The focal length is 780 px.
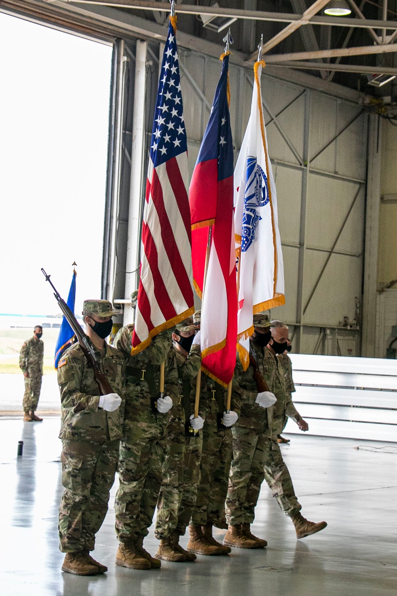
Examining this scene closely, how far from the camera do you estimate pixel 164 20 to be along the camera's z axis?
1664 centimetres

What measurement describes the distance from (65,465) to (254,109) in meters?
3.94

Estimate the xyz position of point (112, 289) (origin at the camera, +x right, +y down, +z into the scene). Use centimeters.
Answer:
(-183, -18, 1652)

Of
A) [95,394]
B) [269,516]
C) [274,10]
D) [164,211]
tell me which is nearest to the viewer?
[95,394]

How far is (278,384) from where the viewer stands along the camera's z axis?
665cm

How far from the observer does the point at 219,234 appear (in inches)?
243

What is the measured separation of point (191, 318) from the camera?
6031mm

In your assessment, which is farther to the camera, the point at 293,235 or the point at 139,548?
the point at 293,235

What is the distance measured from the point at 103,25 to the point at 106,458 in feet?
42.7

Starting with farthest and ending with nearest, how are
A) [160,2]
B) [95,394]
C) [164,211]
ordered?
[160,2], [164,211], [95,394]

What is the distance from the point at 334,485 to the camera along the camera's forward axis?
9.49 metres

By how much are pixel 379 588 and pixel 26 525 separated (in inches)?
118

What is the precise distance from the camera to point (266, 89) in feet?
63.3

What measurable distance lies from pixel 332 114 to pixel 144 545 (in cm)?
1689

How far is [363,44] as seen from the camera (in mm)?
21047

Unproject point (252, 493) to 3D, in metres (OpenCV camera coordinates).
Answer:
(0.42, 1.52, 6.05)

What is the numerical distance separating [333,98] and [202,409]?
16713mm

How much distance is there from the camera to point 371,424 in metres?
15.1

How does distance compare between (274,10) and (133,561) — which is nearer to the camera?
(133,561)

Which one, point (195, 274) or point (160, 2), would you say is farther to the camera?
point (160, 2)

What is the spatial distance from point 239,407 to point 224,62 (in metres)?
2.93

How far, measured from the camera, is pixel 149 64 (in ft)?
54.5

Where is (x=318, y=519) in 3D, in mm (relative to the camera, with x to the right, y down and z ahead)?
(1131, 2091, 7344)
